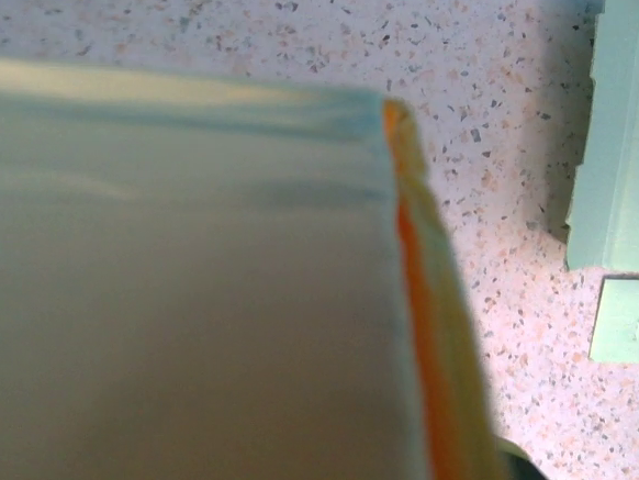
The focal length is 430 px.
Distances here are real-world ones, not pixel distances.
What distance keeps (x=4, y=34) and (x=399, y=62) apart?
115 millimetres

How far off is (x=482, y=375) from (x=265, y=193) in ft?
0.350

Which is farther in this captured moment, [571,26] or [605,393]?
[605,393]

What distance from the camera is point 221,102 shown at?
0.427 feet

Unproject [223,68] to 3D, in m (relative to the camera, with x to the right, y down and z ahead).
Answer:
(-0.029, -0.052, 0.130)

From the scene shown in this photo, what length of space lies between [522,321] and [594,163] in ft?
0.211

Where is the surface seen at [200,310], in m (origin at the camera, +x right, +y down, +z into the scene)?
(-0.037, 0.022, 0.134)

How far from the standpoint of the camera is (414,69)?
5.59 inches

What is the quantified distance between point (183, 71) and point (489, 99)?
101mm

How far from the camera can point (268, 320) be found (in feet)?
0.454

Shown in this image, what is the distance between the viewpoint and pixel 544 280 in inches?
6.44

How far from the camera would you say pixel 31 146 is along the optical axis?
0.120 meters

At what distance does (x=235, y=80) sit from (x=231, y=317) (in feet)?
0.241

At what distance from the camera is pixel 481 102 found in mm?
149

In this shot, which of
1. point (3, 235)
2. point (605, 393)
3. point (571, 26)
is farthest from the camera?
point (605, 393)

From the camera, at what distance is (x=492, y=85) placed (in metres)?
0.149

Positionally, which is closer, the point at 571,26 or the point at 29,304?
the point at 29,304

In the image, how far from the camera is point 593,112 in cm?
15.2

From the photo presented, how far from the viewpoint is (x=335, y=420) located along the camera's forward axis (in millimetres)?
141

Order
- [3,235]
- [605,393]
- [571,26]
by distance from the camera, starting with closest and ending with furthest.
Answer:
[3,235], [571,26], [605,393]

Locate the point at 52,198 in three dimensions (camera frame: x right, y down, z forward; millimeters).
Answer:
(-77, -12, 123)

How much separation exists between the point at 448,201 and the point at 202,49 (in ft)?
0.308
